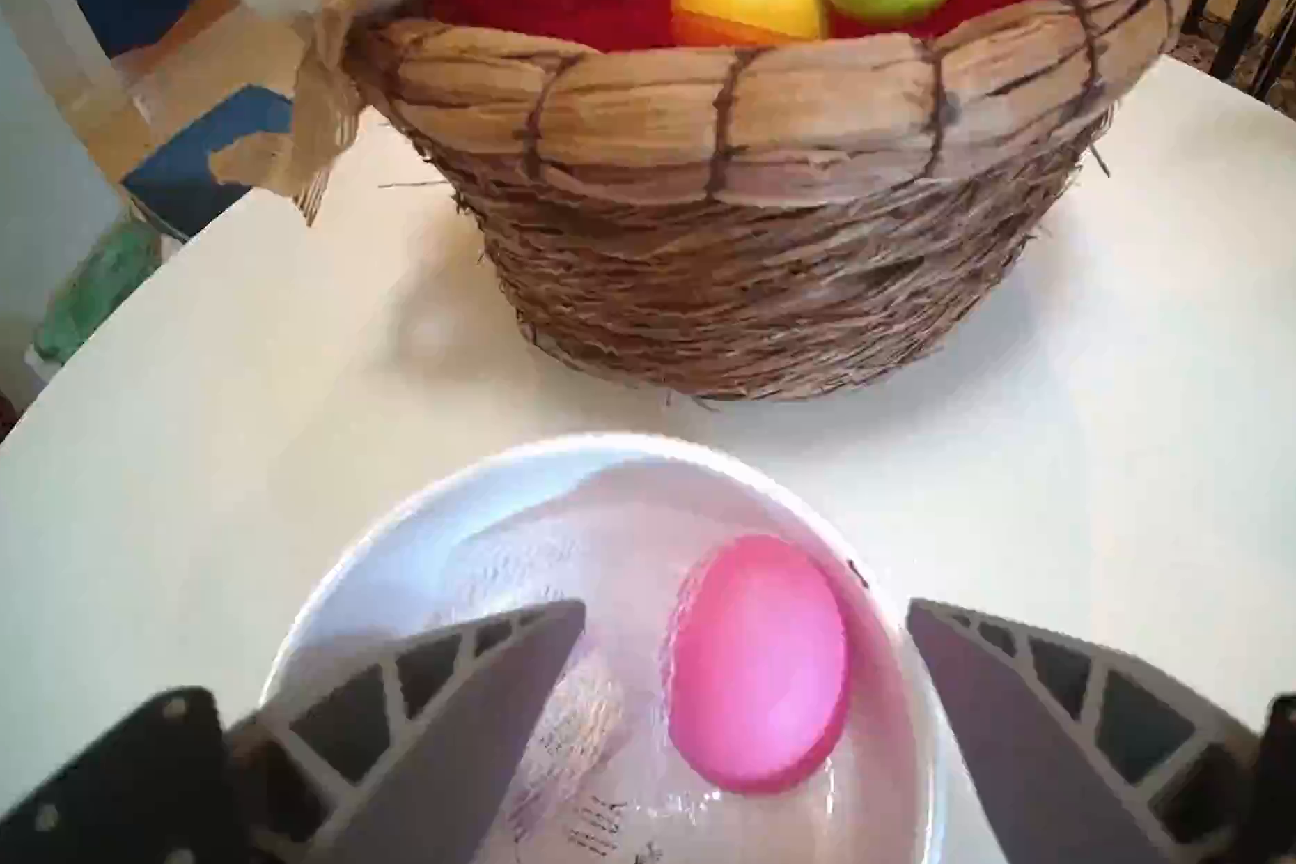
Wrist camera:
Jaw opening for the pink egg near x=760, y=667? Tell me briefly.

The pink egg near x=760, y=667 has a width of 3.6cm.

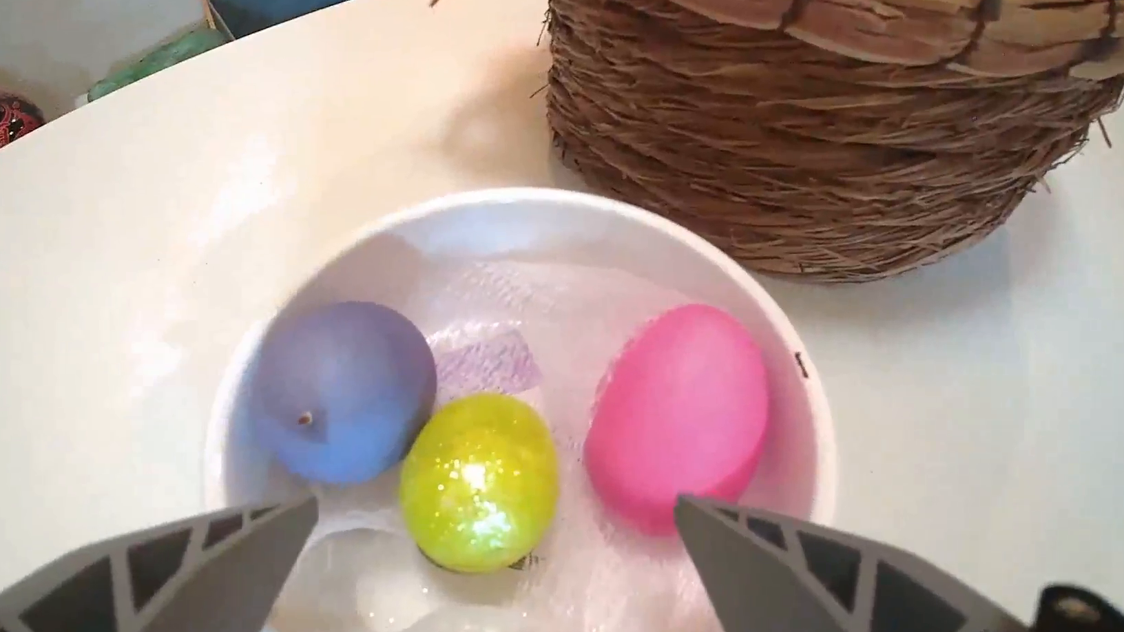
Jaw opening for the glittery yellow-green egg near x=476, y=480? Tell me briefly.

The glittery yellow-green egg near x=476, y=480 has a width of 3.4cm.

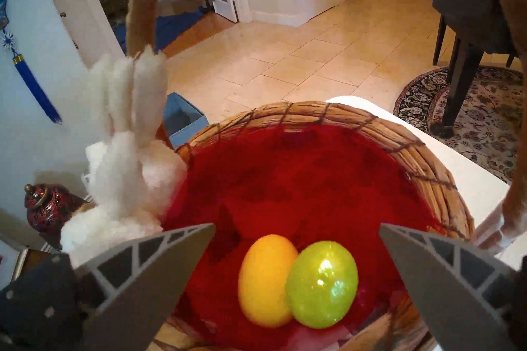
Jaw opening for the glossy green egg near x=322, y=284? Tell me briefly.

The glossy green egg near x=322, y=284 has a width of 3.4cm.

